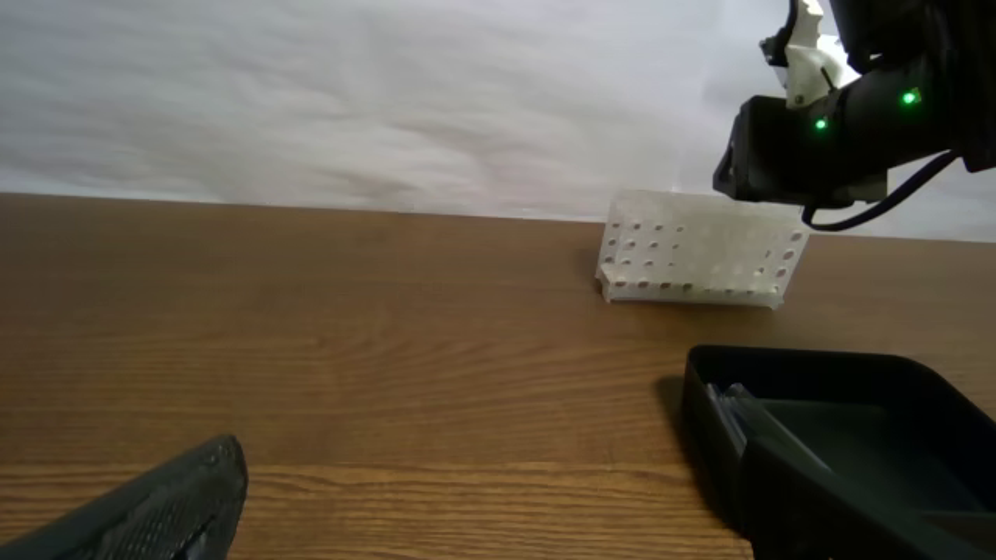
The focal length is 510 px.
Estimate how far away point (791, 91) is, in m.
0.335
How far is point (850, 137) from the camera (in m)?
0.279
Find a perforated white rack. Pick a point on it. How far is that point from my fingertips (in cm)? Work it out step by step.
Where the fingertips would meet: pixel (488, 467), depth ≈ 9.6 cm
Perforated white rack: pixel (705, 255), depth ≈ 47.1 cm
Ahead = object depth - fingertip depth = 47.1 - 9.6 = 37.5 cm
Right of the fingertips ≈ 20.5 cm
Down from the fingertips ≈ -6.0 cm
Distance = √(ahead² + right² + down²) = √(37.5² + 20.5² + (-6.0)²) = 43.2 cm
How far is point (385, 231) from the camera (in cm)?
58.2
